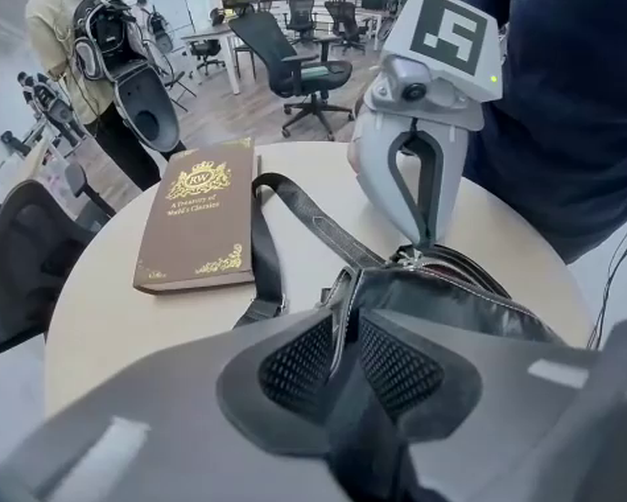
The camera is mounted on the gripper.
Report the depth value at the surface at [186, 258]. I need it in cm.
21 centimeters from the camera.
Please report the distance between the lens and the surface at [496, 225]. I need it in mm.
I'd say 247 millimeters.
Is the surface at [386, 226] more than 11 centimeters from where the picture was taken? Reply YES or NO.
YES
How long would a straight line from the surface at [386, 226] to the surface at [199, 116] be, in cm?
About 213 centimeters, straight-line.
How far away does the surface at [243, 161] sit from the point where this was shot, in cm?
It's about 26 centimeters away.
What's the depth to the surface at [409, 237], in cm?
Somewhere near 15 centimeters.
